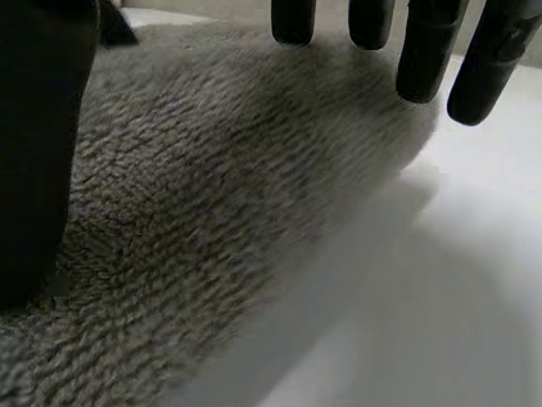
Give an estimate of the distance between the spot at pixel 501,240 and the spot at pixel 480,216. I need it in centimetres. Roughly 2.5 centimetres
Quick one: depth of the spot at pixel 480,216? I need it in centimetres. Roughly 34.3 centimetres
Tell me the distance between the camera and the spot at pixel 456,245. I need it in centimetres. Roughly 31.9 centimetres
The spot at pixel 373,328 is how far from the camera? I need it in centimetres. Roughly 26.9 centimetres
Say how far the spot at pixel 540,224 is from the spot at pixel 373,328. I need it in centimetres. Roughly 15.2 centimetres
Is the spot at pixel 344,398 in excess of 16 centimetres from the lens? Yes or no? Yes
Now find how far the spot at pixel 344,398 is from the spot at pixel 448,126. I need it in centimetres. Roughly 28.8 centimetres
